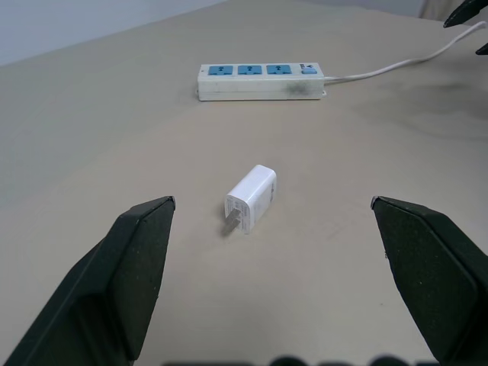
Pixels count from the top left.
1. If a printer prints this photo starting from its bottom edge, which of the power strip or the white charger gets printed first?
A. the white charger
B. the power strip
A
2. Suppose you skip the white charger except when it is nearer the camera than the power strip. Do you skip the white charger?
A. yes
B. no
B
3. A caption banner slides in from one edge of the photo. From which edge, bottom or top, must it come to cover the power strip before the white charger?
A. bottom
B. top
B
